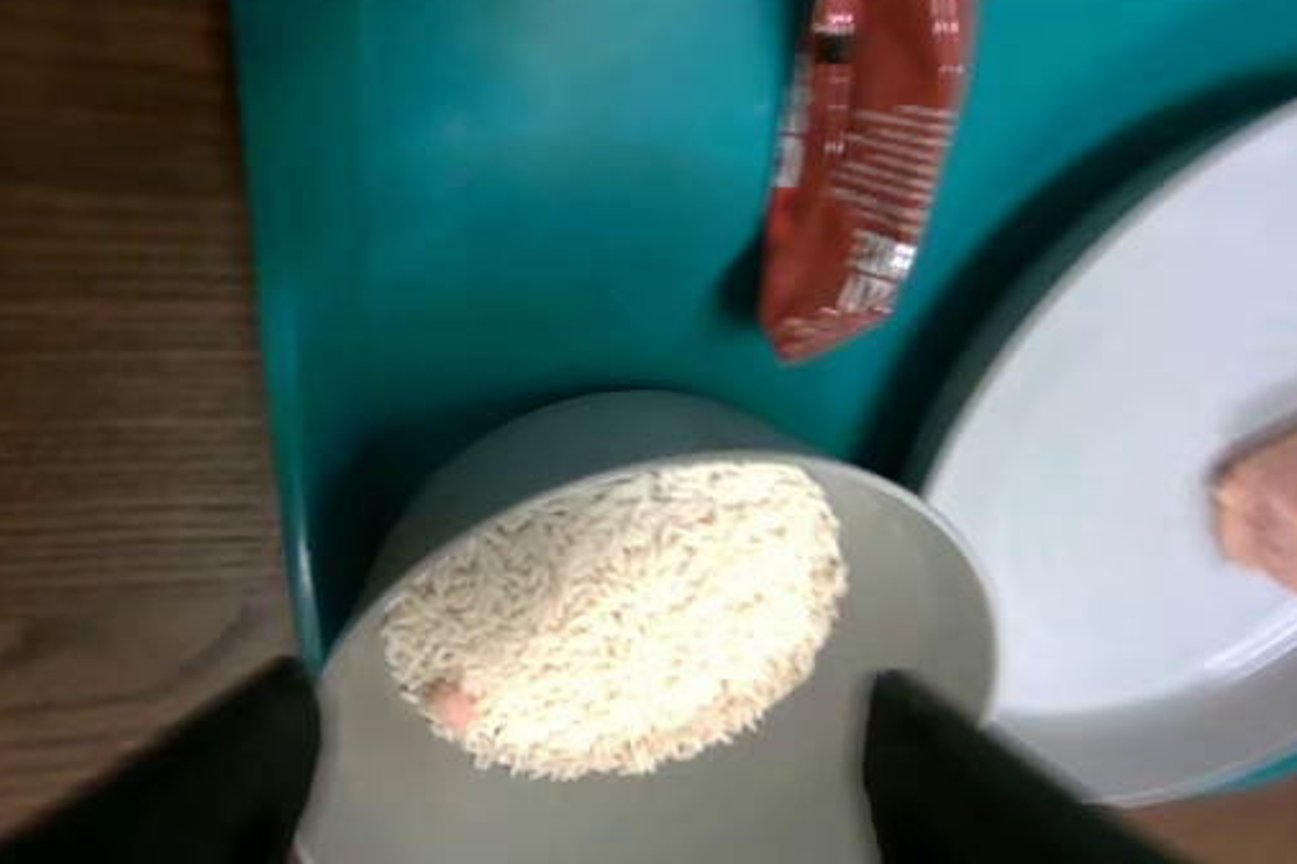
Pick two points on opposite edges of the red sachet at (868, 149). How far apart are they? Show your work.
Actual span ≈ 2.7 cm
Opposite edges: (779, 126), (940, 168)
Span in pixels = sqrt((940 - 779)^2 + (168 - 126)^2) = 166 px
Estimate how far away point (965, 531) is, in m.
0.186
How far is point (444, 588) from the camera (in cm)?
16.2
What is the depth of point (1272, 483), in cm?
18.7
